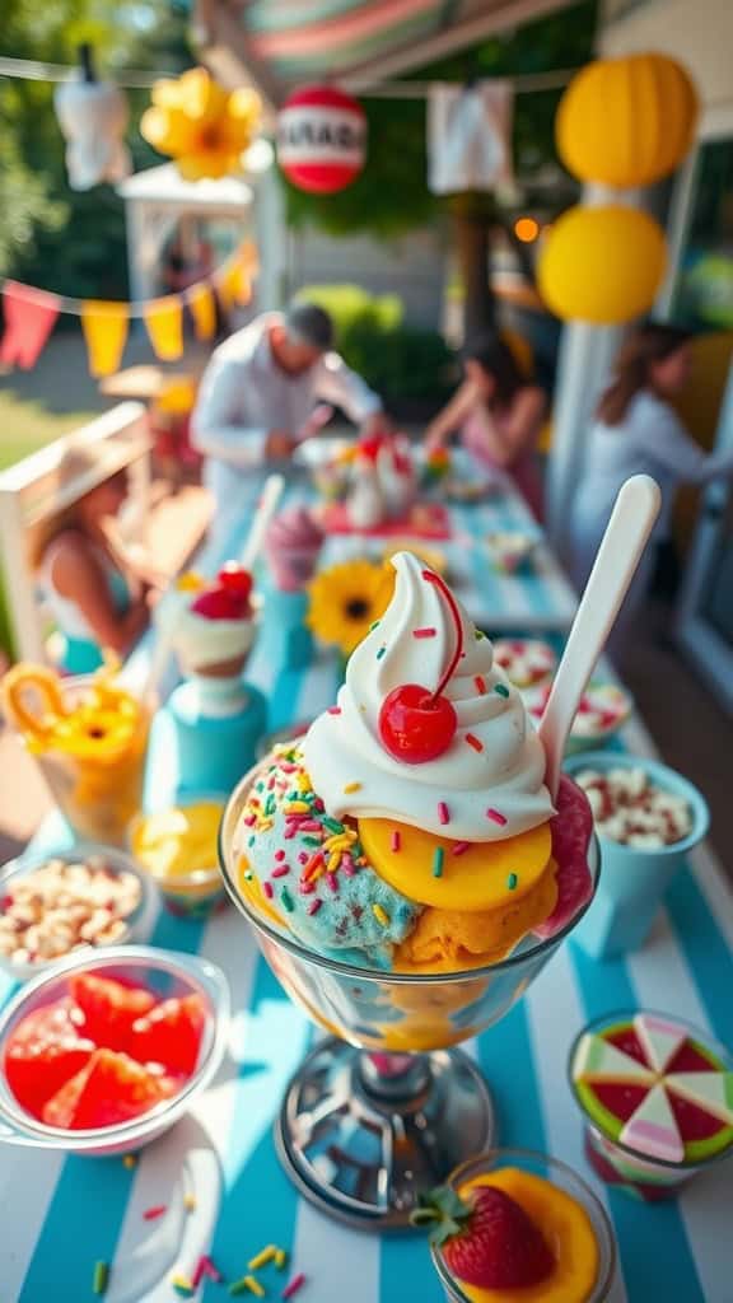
Q: distance between the spot at (23, 914) and the white plastic spoon at (597, 613)?

26.2 centimeters.

How far apart are the maraschino cherry at (421, 706) and the whipped cream swirl at (475, 746) in real space, point to point?

2.2 centimeters.

Please tell me the depth of the spot at (452, 1072) as seen from the camera.

40.9 centimeters.

For this image, determine the depth of the yellow fruit slice at (457, 870).

31.9 centimeters.

distance camera the maraschino cherry at (421, 706)

32.7 centimeters.

What's the range from the camera to the whipped cream swirl at (475, 746)?

33.5 centimeters.

dist the spot at (293, 884) to the yellow fruit slice at (457, 870)?

4.8 centimeters.

how far the spot at (452, 1072) from the spot at (507, 745)

14.8 centimeters.

